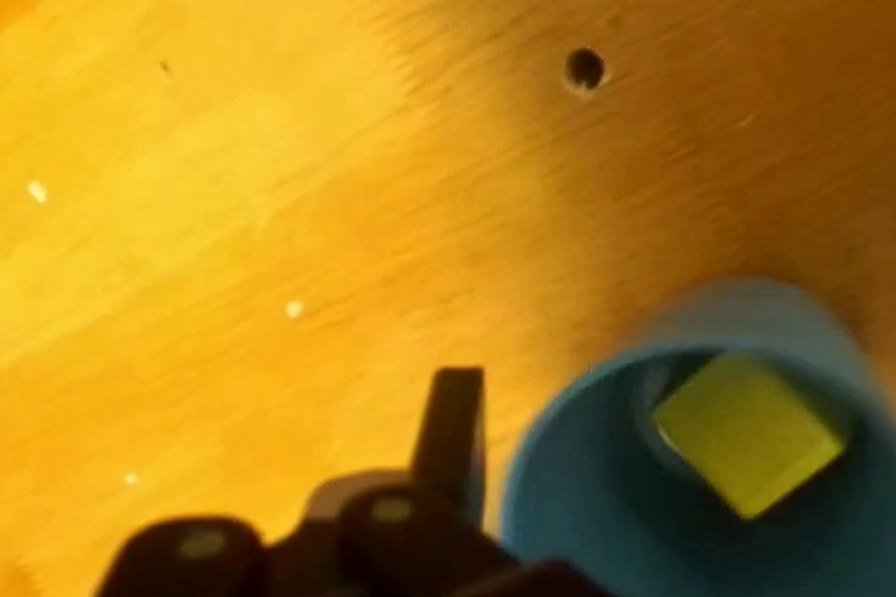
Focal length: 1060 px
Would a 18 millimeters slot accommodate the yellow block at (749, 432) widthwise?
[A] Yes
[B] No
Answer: [B]
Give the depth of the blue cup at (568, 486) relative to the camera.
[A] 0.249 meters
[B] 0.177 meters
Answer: [A]
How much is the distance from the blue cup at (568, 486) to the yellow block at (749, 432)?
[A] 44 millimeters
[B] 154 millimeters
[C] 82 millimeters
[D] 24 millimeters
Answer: [A]
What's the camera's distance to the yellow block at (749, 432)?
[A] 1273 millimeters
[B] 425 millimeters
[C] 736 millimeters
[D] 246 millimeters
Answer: [D]
